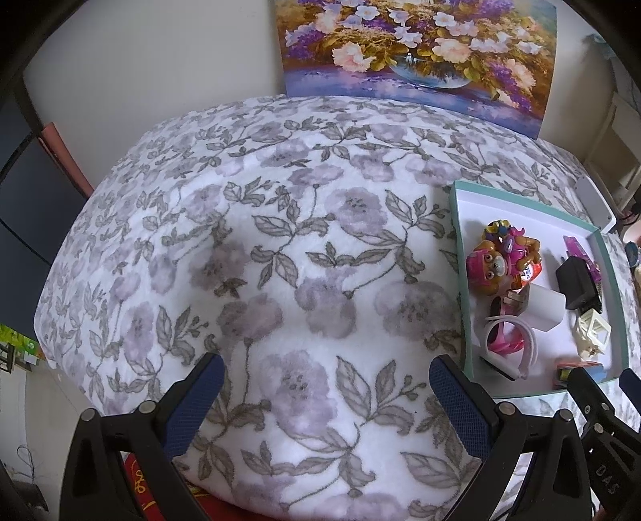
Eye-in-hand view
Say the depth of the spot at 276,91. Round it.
0.47 m.
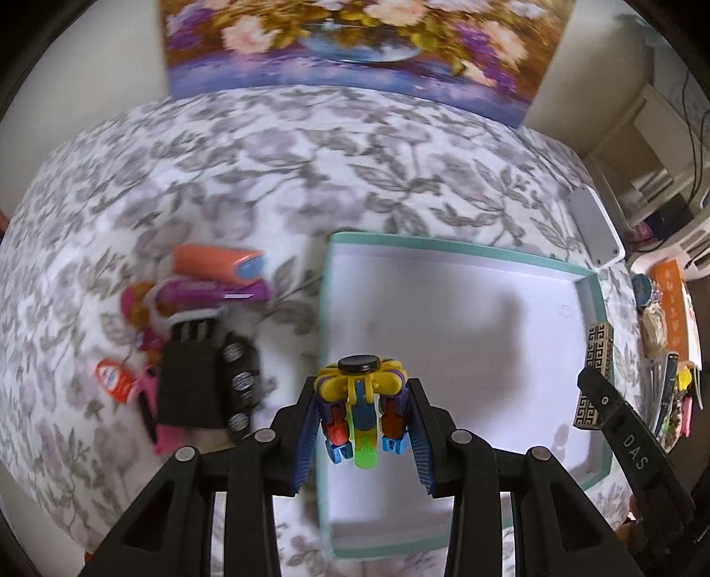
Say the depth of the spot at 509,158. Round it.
0.29 m.
